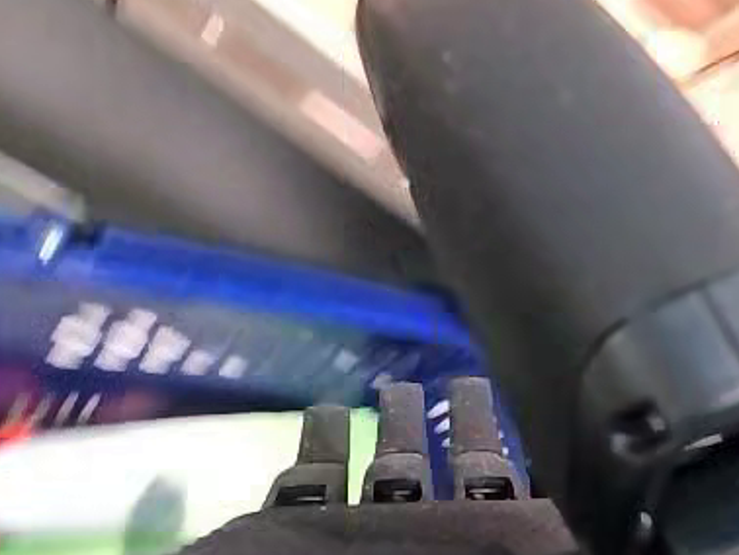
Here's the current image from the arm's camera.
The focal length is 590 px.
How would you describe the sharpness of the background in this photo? The background is noticeably blurred, with little fine detail visible.
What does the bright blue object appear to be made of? Probably plastic
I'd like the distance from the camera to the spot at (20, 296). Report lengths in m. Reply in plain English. The depth is 0.310 m.
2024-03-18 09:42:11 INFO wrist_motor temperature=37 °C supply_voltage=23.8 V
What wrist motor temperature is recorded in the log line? 37 °C
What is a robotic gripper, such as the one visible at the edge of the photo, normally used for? It is normally used for grasping and moving objects.
